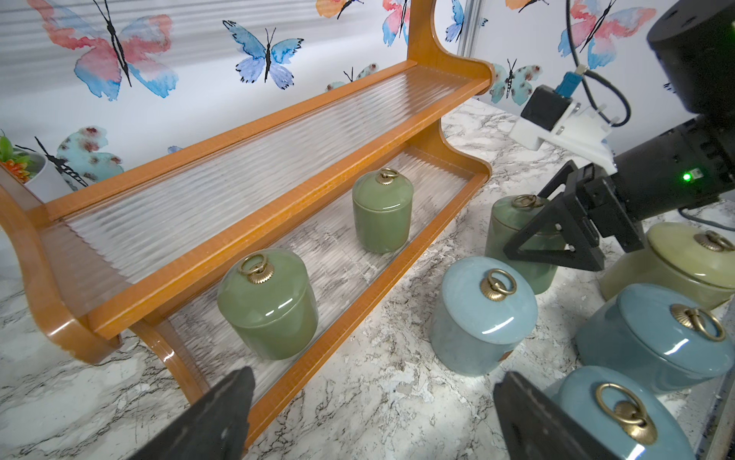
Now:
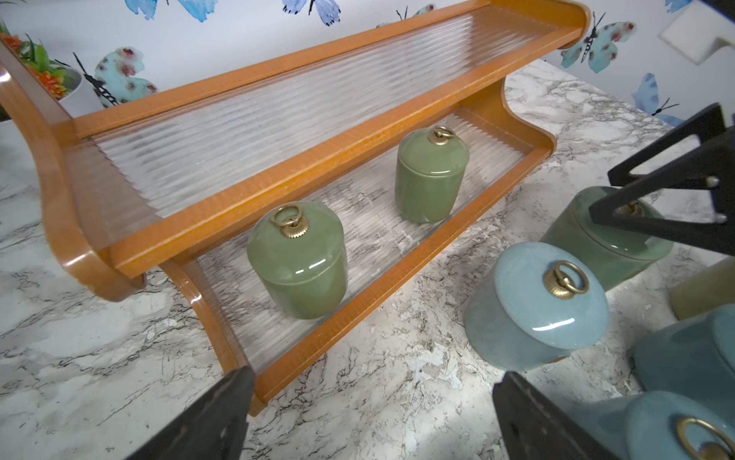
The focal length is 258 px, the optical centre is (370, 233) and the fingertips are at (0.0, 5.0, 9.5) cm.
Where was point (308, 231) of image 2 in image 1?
[273, 275]
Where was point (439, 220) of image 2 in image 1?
[398, 247]
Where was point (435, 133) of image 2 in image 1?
[381, 175]
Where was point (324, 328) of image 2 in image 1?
[298, 365]
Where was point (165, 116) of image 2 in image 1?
[134, 191]
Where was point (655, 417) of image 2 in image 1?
[582, 388]
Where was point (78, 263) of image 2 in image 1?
[61, 331]
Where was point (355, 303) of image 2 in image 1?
[327, 336]
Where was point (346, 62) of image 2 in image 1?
[305, 122]
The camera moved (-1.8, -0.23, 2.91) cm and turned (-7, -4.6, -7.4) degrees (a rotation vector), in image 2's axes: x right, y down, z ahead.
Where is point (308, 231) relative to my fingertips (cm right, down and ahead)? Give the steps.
In image 1: (273, 275)
Lens distortion: small, but non-square pixels can throw off triangulation
Estimated depth ≈ 19.3 cm
Right of the camera = (x − centre x) × depth / focal length = (308 − 370) × 19.3 / 258 = -4.6 cm
Down from the camera = (y − centre y) × depth / focal length = (231 − 233) × 19.3 / 258 = -0.1 cm
Offset = (right, down, depth) − fingertips = (-4.6, -0.1, 19.3) − (0.0, 5.0, 9.5) = (-4.6, -5.1, 9.8) cm
Between the fingers? no
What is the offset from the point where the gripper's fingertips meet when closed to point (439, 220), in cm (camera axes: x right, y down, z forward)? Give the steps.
In image 1: (398, 247)
Lens distortion: small
Without the rotation = (398, 247) rotated by (7, 4.6, 7.4) degrees = (419, 220)
Parallax in x = 419 − 439 = -20 px
Pixels from centre = 419 − 370 = 49 px
Depth = (focal length × move right − pixels from centre × move ahead) / parallax = (258 × (-1.8) − 49 × 2.91) / (-20) = (-464.4 − 142.59) / (-20) = -606.99 / (-20) = 30.3 cm
Right of the camera = (x − centre x) × depth / focal length = (439 − 370) × 30.3 / 258 = 8.1 cm
Down from the camera = (y − centre y) × depth / focal length = (220 − 233) × 30.3 / 258 = -1.5 cm
Offset = (right, down, depth) − fingertips = (8.1, -1.5, 30.3) − (0.0, 5.0, 9.5) = (8.1, -6.5, 20.8) cm
Between the fingers? no
